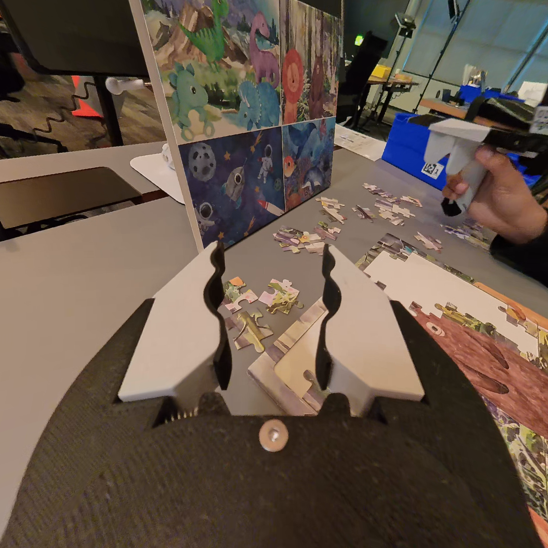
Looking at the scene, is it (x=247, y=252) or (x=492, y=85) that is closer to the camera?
(x=247, y=252)

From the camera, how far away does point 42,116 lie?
82.61 inches

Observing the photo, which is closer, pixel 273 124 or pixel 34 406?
pixel 34 406

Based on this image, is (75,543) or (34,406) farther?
(34,406)

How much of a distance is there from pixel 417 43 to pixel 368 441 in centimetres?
733.3

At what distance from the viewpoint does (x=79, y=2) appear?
151 mm

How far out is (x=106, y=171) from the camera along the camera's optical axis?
351mm

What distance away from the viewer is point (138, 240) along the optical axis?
0.27m

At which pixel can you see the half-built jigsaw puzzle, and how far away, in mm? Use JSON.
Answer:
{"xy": [489, 365], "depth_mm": 228}

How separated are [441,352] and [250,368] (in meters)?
0.14

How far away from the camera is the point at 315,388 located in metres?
0.19

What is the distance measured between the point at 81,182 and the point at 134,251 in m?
0.16

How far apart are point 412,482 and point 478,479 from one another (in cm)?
1.6

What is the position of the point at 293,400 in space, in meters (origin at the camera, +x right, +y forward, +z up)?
(0.015, 0.177, -0.092)

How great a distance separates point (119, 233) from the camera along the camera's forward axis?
267mm

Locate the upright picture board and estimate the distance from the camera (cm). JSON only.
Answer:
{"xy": [254, 137], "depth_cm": 26.0}

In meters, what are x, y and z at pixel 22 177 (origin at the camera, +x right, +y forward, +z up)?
(-0.312, 0.305, 0.120)

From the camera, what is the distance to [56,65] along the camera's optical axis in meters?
0.15

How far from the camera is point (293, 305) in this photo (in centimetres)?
23.9

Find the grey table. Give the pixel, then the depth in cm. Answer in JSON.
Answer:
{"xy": [82, 293], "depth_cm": 20.8}
